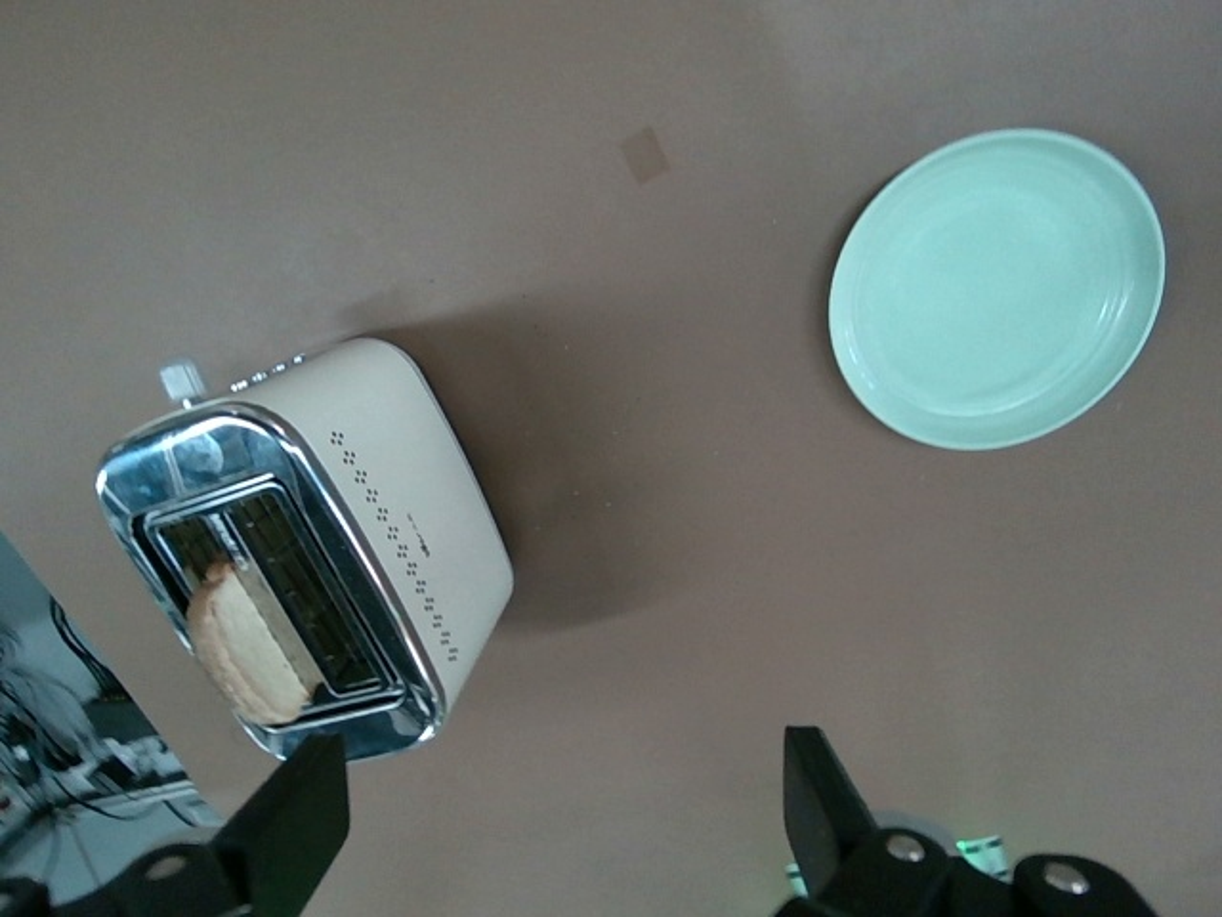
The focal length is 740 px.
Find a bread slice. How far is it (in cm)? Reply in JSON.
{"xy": [249, 644], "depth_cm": 43.2}
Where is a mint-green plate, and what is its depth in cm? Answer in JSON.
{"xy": [999, 277], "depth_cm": 47.5}
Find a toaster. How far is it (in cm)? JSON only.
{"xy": [319, 478], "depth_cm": 41.0}
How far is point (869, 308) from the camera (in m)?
0.49
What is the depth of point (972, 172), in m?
0.45
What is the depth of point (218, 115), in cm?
51.6
